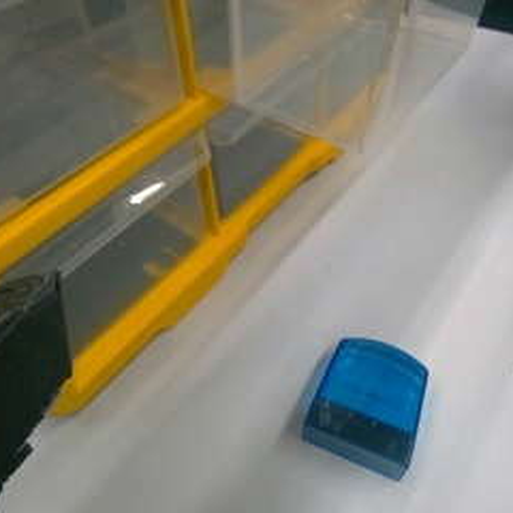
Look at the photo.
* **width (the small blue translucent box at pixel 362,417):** 1.9 in.
